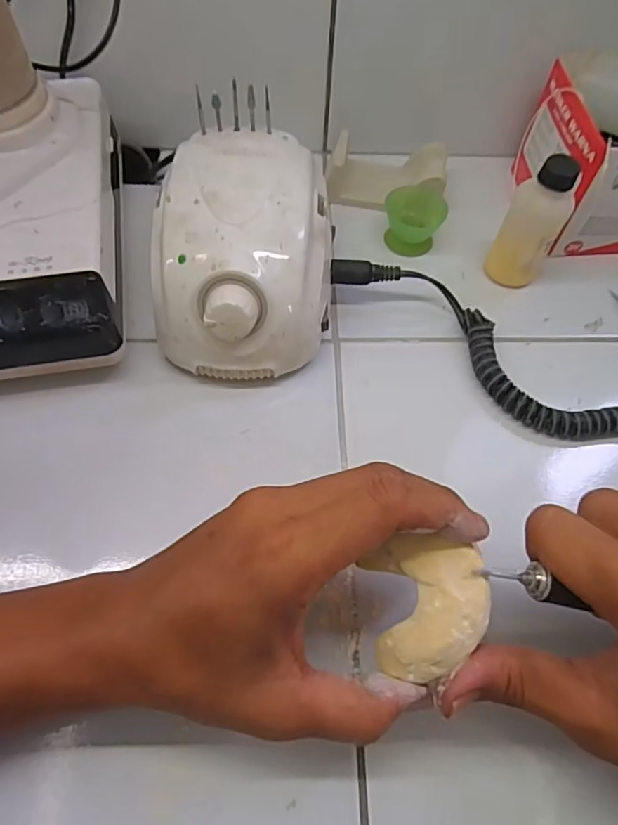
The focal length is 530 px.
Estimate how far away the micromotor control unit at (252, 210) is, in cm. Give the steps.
Edge pixels: (235, 79), (233, 380)
Actual size ≈ 18.5 cm
Size in pixels = sqrt((235 - 233)^2 + (380 - 79)^2) = 301 px
Distance = focal length * actual size / size in pixels = 530 * 18.5 / 301 = 32.6 cm
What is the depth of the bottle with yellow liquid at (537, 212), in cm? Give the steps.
Edge pixels: (566, 154), (500, 285)
Actual size ≈ 9.5 cm
Size in pixels = sqrt((566 - 500)^2 + (285 - 154)^2) = 147 px
Distance = focal length * actual size / size in pixels = 530 * 9.5 / 147 = 34.3 cm
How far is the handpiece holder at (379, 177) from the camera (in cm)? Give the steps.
Edge pixels: (326, 165), (446, 181)
Actual size ≈ 9.2 cm
Size in pixels = sqrt((446 - 326)^2 + (181 - 165)^2) = 121 px
Distance = focal length * actual size / size in pixels = 530 * 9.2 / 121 = 40.3 cm
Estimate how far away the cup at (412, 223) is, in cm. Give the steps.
Edge pixels: (417, 184), (416, 256)
Actual size ≈ 5.3 cm
Size in pixels = sqrt((417 - 416)^2 + (256 - 184)^2) = 72 px
Distance = focal length * actual size / size in pixels = 530 * 5.3 / 72 = 39.0 cm
